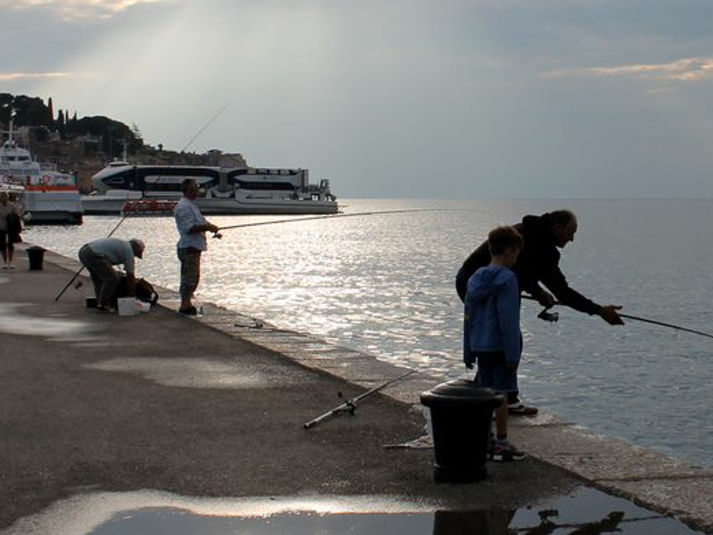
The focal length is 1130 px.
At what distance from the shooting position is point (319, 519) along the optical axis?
6.02 meters

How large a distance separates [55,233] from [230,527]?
252ft

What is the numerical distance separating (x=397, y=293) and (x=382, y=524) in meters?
26.4

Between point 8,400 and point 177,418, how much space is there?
1.67 meters

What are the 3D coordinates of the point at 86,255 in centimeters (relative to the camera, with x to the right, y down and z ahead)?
(-390, -18, 1692)

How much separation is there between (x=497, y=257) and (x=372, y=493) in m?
1.68

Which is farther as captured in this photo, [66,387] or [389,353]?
[389,353]

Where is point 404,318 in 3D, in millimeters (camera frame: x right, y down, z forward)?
(1058, 1115, 24779)

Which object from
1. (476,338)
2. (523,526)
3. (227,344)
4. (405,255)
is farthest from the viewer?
(405,255)

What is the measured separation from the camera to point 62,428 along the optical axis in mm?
8398

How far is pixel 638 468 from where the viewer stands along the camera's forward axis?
7.00 meters

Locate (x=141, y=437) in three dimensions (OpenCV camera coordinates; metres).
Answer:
(-1.50, 1.19, 8.11)

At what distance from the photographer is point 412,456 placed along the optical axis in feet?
24.4

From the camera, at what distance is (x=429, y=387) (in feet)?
33.1

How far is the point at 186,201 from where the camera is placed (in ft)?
53.3

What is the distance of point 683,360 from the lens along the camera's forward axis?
18255 mm

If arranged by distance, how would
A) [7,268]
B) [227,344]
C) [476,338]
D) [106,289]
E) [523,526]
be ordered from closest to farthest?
1. [523,526]
2. [476,338]
3. [227,344]
4. [106,289]
5. [7,268]

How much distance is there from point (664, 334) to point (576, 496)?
1674 centimetres

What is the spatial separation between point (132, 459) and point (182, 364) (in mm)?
4298

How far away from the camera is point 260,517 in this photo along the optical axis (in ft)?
19.9

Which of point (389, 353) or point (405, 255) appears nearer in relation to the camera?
point (389, 353)

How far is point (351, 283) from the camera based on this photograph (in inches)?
1441
